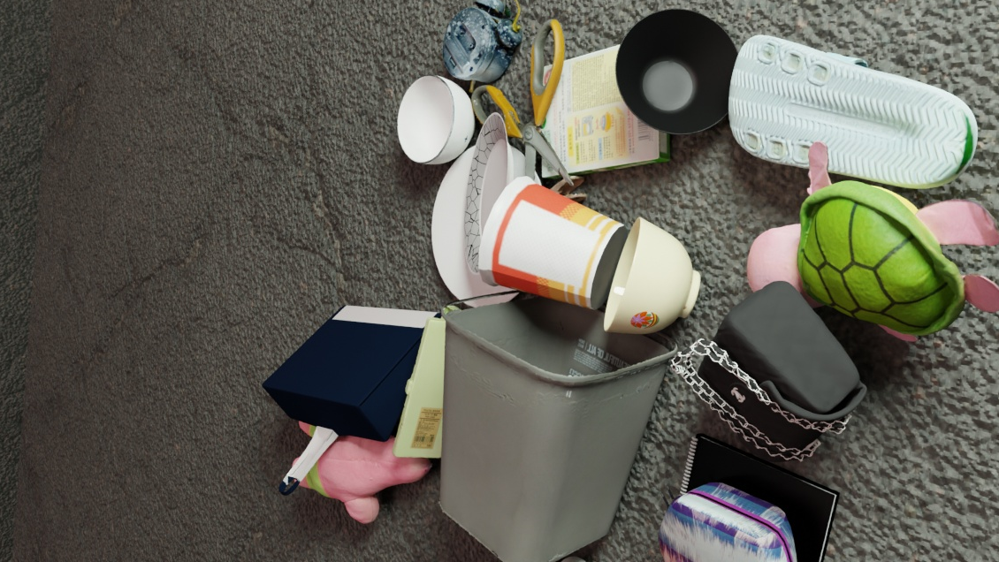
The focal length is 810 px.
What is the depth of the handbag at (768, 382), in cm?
68.1
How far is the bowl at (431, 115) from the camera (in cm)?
104.8
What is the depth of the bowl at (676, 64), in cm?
80.4
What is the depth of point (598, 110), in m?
0.881
